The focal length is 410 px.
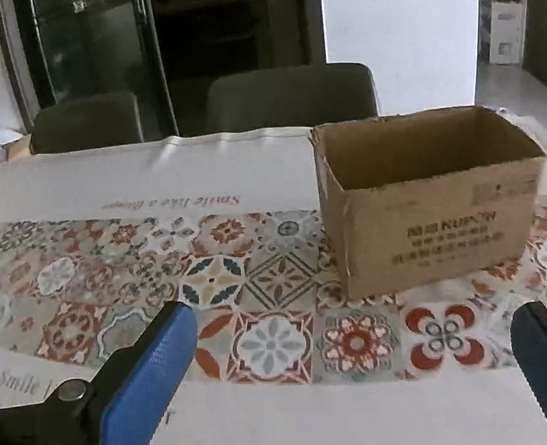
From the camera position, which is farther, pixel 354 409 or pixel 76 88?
pixel 76 88

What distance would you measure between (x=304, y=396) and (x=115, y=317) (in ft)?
0.864

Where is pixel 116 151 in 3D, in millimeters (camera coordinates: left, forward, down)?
(375, 912, -158)

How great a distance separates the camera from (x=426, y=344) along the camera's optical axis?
38.4 cm

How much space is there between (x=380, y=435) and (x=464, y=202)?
0.776 ft

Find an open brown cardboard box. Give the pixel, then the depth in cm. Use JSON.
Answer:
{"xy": [430, 205], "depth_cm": 37.1}

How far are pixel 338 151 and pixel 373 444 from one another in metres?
0.330

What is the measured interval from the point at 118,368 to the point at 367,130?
0.438m

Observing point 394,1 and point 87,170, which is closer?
point 87,170

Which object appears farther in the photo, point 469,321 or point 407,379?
point 469,321

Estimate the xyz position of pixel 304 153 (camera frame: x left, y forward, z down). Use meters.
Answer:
(-0.055, 0.748, -0.126)

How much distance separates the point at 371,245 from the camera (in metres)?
0.396

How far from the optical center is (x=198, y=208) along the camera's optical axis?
0.659 m

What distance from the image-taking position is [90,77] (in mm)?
1759

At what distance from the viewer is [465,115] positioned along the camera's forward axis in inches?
18.47

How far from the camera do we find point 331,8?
133.6cm

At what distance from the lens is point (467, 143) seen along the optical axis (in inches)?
19.41

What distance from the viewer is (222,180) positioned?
2.361ft
